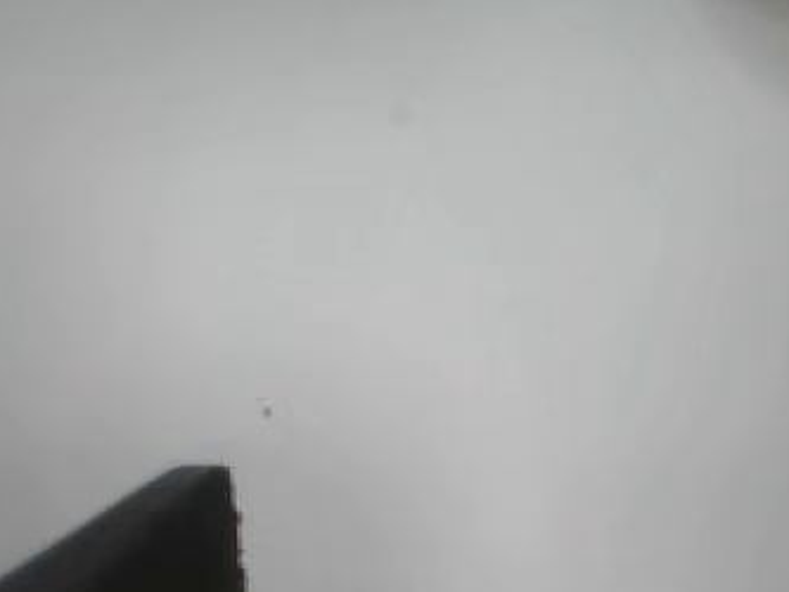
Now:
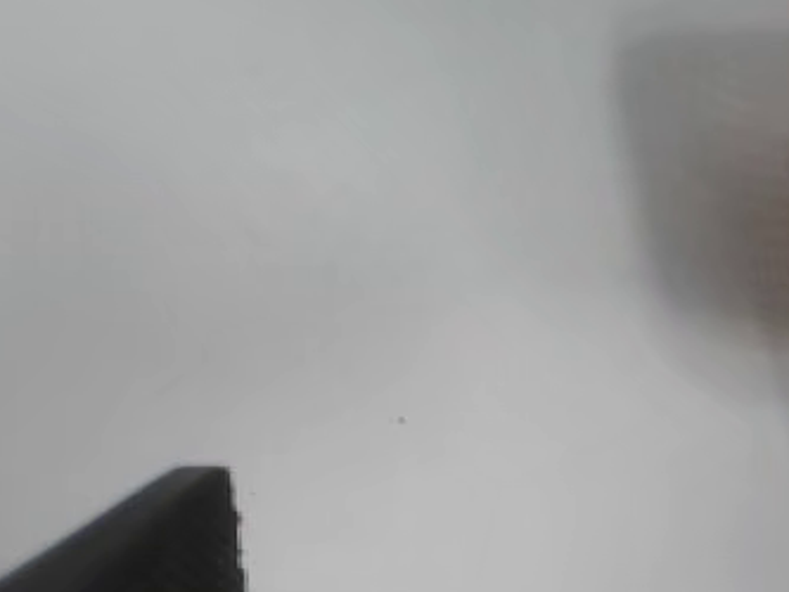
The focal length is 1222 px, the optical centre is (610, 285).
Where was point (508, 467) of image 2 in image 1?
[531, 167]
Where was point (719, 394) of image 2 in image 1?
[778, 82]
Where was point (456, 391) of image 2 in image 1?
[471, 72]
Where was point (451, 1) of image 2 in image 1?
out of view
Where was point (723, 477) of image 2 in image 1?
[777, 183]
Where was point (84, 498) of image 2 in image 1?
[47, 191]
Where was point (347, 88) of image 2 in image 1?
out of view
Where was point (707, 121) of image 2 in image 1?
out of view
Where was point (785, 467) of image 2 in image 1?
out of view
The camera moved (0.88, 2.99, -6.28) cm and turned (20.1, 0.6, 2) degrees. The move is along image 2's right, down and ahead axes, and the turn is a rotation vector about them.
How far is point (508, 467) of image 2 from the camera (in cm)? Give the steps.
Match in image 1: (531, 167)
Lens distortion: small
Corrected for the turn = (531, 167) rotated by (-20.1, -0.6, -2) degrees = (519, 606)
Disparity in y = 606 − 467 = 139 px
Pixels from centre = 606 − 285 = 321 px
Depth = (focal length × move down − pixels from centre × move ahead) / disparity = (1222 × 2.99 − 321 × (-6.28)) / 139 = (3653.78 − (-2015.88)) / 139 = 5669.66 / 139 = 40.8 cm
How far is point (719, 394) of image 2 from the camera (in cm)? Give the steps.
Match in image 1: (778, 82)
Lens distortion: small
Corrected for the turn = (778, 82) rotated by (-20.1, -0.6, -2) degrees = (766, 509)
Disparity in y = 509 − 394 = 115 px
Pixels from centre = 509 − 285 = 224 px
Depth = (focal length × move down − pixels from centre × move ahead) / disparity = (1222 × 2.99 − 224 × (-6.28)) / 115 = (3653.78 − (-1406.72)) / 115 = 5060.5 / 115 = 44.0 cm
